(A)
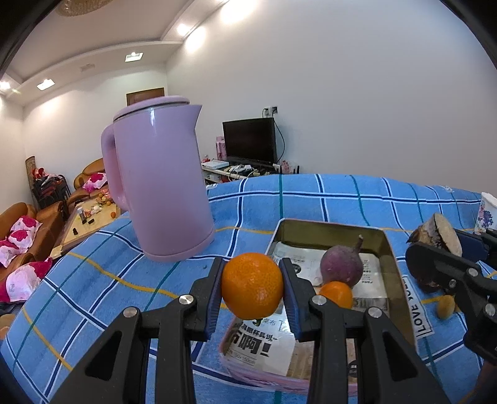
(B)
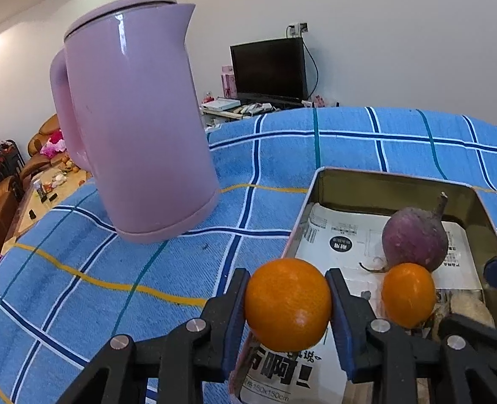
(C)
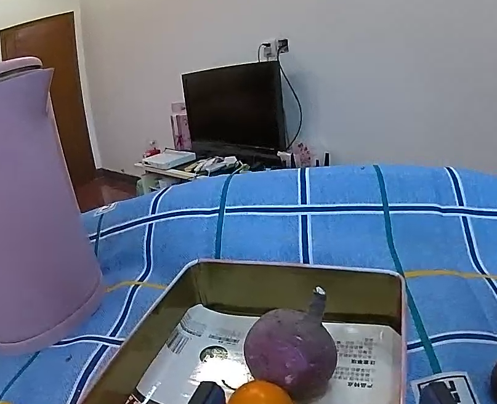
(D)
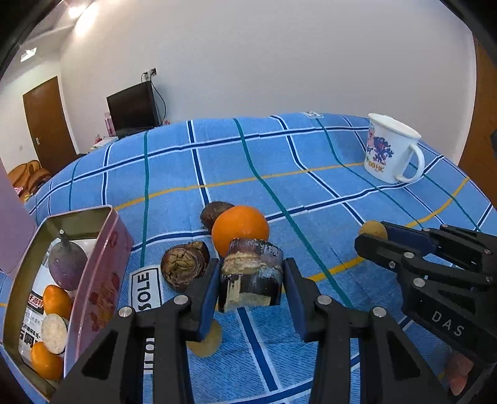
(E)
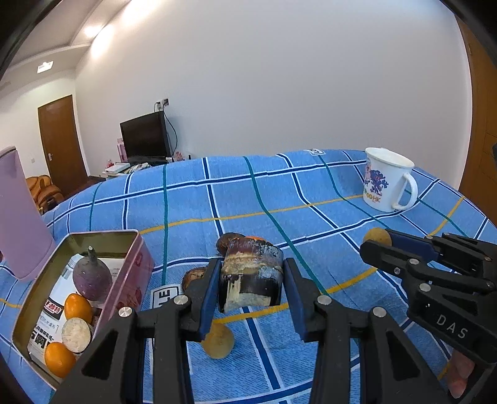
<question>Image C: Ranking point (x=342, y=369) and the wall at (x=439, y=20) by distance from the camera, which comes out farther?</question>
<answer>The wall at (x=439, y=20).</answer>
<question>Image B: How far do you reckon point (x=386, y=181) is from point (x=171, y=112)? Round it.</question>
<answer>8 in.</answer>
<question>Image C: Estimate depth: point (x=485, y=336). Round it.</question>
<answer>8 in.</answer>
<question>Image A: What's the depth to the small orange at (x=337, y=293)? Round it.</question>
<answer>6 in.</answer>
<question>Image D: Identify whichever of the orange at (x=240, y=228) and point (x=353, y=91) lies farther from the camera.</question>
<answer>Point (x=353, y=91).</answer>
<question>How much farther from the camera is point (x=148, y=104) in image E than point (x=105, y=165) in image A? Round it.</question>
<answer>50 in.</answer>
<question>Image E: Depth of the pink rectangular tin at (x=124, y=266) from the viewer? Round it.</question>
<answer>6 in.</answer>
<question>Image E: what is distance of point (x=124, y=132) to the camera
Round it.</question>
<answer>65 in.</answer>
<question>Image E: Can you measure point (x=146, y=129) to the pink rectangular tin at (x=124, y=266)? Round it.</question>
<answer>73 in.</answer>
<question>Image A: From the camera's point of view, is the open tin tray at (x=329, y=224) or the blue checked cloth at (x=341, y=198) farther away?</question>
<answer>The blue checked cloth.</answer>
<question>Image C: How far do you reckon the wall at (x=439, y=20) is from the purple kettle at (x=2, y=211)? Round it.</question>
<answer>57 in.</answer>
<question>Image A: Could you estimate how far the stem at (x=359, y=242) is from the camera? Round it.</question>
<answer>7 in.</answer>
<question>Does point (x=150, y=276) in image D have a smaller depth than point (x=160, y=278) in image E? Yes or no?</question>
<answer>Yes.</answer>
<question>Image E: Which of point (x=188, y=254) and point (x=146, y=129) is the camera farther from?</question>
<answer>Point (x=146, y=129).</answer>
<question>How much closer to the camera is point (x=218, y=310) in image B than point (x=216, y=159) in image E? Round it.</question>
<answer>10 in.</answer>
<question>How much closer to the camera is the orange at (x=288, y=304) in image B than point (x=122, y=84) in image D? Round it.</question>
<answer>49 in.</answer>
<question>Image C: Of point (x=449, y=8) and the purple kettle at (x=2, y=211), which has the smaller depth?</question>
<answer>The purple kettle at (x=2, y=211).</answer>
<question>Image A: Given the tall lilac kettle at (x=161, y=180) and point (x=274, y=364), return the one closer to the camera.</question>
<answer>Point (x=274, y=364).</answer>
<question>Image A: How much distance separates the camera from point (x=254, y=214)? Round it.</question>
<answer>14 in.</answer>
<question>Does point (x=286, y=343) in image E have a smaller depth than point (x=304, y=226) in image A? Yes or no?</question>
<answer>Yes.</answer>
